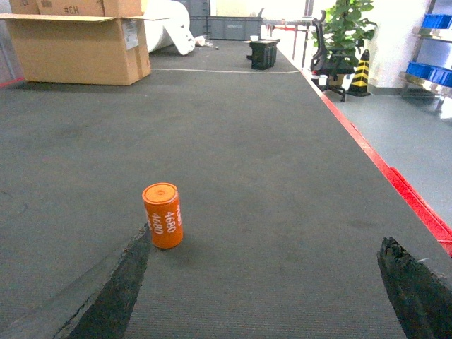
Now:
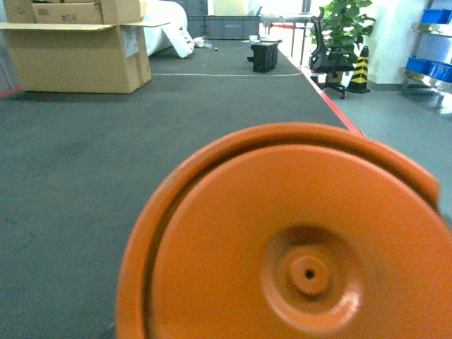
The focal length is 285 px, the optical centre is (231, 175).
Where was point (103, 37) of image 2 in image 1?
[103, 28]
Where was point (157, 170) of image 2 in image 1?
[150, 153]
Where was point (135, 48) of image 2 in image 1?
[135, 41]
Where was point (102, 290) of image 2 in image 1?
[89, 253]
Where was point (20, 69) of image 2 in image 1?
[22, 59]
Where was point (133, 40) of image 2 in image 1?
[133, 33]
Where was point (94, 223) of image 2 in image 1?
[86, 196]
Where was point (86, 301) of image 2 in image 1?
[74, 261]
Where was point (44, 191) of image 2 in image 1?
[40, 168]
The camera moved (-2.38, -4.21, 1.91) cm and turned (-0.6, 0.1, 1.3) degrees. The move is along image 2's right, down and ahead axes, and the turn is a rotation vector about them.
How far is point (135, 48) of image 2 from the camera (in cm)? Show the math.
Same point in image 1: (135, 41)
Lens distortion: small
Corrected for the turn = (135, 41) rotated by (0.6, -0.1, -1.3) degrees = (131, 39)
Parallax in y = 39 - 48 = -9 px, too small to triangulate
Depth ~ 116.1 cm
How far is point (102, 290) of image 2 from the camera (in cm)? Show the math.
Same point in image 1: (89, 253)
Lens distortion: small
Corrected for the turn = (89, 253) rotated by (0.6, -0.1, -1.3) degrees = (91, 253)
Parallax in y = 253 - 290 = -37 px
Pixels from centre = 253 - 175 = 78 px
Depth = (focal length * move down - pixels from centre * move ahead) / parallax = (285 * (-4.21) - 78 * 1.91) / (-37) = (-1199.85 - 148.98) / (-37) = -1348.83 / (-37) = 36.5 cm
